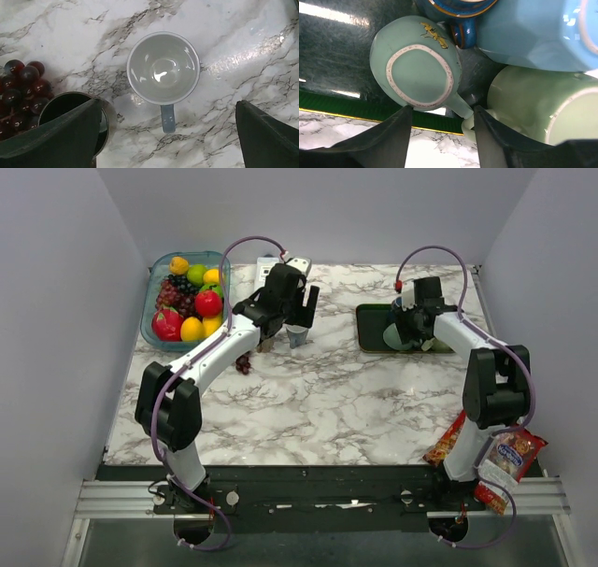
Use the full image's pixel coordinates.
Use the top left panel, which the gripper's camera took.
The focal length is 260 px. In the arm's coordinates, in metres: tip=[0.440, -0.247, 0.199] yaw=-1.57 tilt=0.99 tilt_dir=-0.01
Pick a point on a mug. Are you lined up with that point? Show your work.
Mug: at (163, 69)
Where the gripper would land if lowered vertically: (169, 105)
Offset right in the picture ≈ -0.010 m
Offset up in the picture ≈ 0.045 m
Picture right, in the arm's axes = (cos(yaw), sin(yaw)) = (cos(-1.57), sin(-1.57)) = (0.001, -1.000)
Picture up, in the arm's axes = (-sin(yaw), cos(yaw)) = (1.000, 0.001)
Move = offset right * picture right + offset up * picture up = -0.010 * (0.001, -1.000) + 0.045 * (1.000, 0.001) = (0.045, 0.010) m
New position = tip + move = (0.440, -0.247) + (0.045, 0.010) = (0.485, -0.237) m
Length of the move = sqrt(0.045^2 + 0.010^2) = 0.046 m
Lined up (within 0.02 m)? 0.046 >= 0.02, so no
